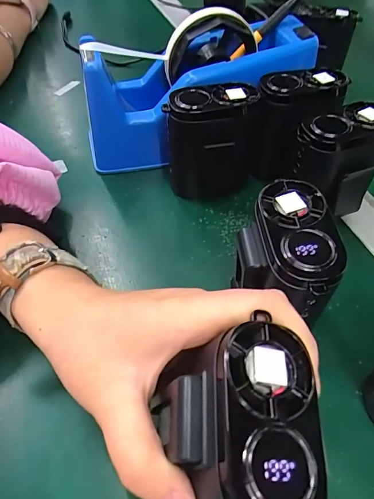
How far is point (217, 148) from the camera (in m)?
0.275
